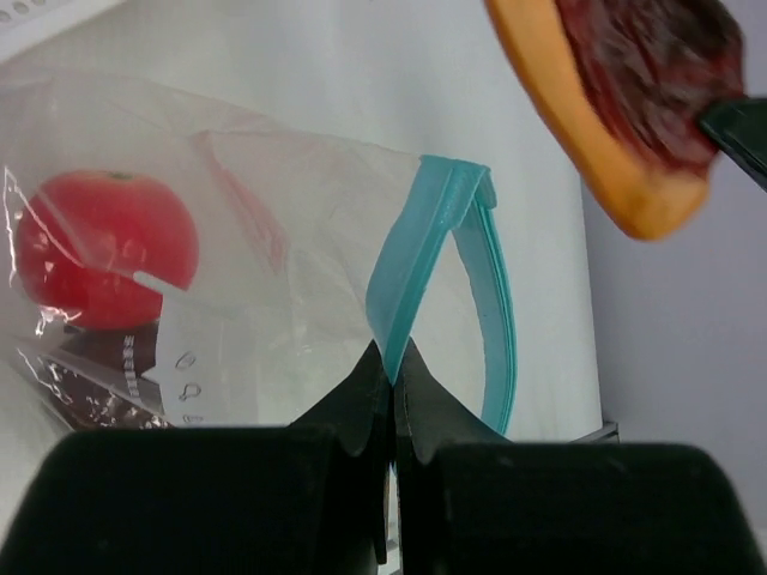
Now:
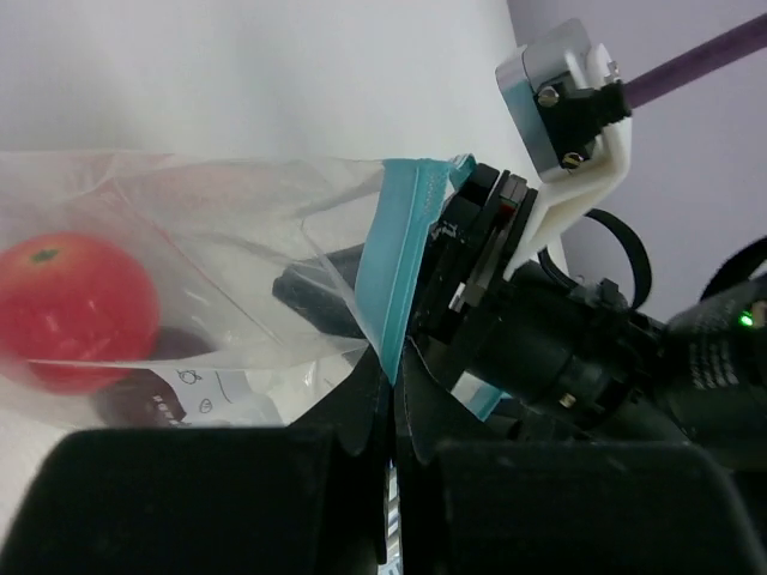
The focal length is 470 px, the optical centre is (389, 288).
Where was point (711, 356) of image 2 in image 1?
moved
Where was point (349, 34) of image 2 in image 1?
[491, 155]
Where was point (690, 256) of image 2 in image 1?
[708, 394]
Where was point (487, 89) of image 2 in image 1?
[562, 226]
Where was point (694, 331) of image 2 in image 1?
moved
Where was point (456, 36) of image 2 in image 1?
[549, 183]
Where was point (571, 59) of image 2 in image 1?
moved
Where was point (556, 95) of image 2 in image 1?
moved
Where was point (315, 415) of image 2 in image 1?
on the gripper
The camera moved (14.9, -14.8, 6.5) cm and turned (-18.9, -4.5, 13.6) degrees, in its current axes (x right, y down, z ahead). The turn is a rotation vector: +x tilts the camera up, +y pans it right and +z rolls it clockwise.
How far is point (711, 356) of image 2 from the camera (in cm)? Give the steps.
Match in image 1: it moved, so can't triangulate
Depth by eye ≈ 13.2 cm
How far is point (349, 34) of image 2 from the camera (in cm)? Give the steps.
Match in image 1: (491, 155)
Lens distortion: small
Without the rotation = (491, 155) rotated by (18.9, 4.5, -13.6) degrees = (490, -73)
Shift in x = 490 − 349 = 141 px
Pixels from centre = 490 − 389 = 101 px
Depth = (focal length × move right − pixels from centre × move ahead) ÷ shift = (470 × 14.9 − 101 × 6.5) ÷ 141 = (7003 − 656.5) ÷ 141 = 6346.5 ÷ 141 = 45.0 cm
